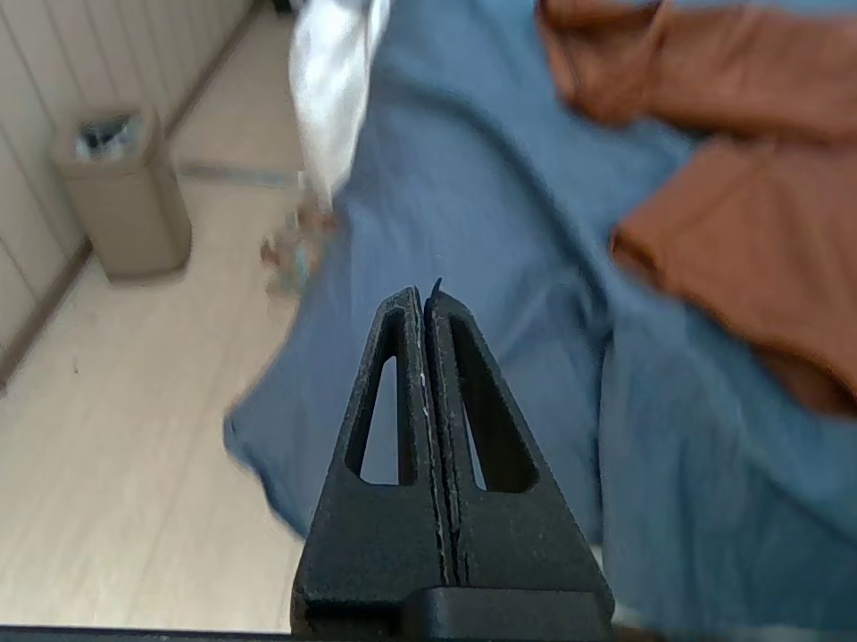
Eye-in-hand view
Query: If I push the tan bin located at (121, 188) from its left side, will it move toward the centre or away from the centre of the photo?
Result: Toward the centre.
Query: If the photo were rotated a quarter turn counterclockwise, would the tan bin located at (121, 188) end up nearer the top or bottom?
Result: Bottom.
